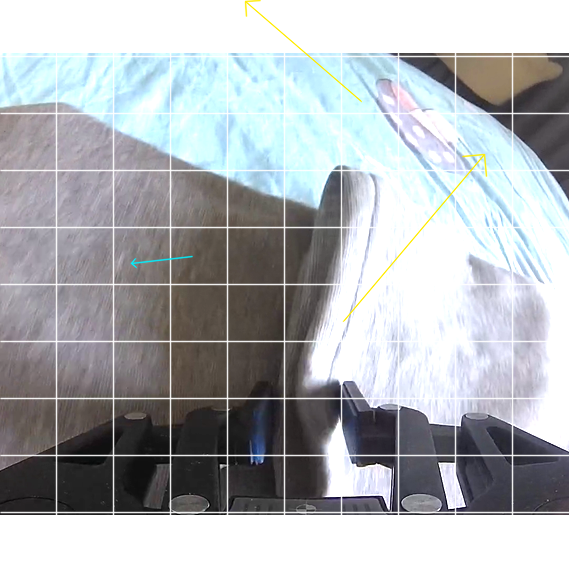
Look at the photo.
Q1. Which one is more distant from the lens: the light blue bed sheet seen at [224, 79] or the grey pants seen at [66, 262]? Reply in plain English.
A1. The light blue bed sheet is further away.

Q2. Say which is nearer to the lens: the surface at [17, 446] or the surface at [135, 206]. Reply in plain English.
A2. The surface at [17, 446] sits closer.

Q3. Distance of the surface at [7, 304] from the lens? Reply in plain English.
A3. It's roughly 123 mm from the lens.

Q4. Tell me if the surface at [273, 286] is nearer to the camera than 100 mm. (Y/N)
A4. N.

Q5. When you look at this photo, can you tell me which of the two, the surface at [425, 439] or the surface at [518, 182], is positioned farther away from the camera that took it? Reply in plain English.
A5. The surface at [518, 182] is deeper.

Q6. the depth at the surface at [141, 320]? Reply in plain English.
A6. Somewhere near 148 mm.

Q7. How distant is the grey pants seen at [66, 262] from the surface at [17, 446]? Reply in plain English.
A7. About 73 mm, straight-line.

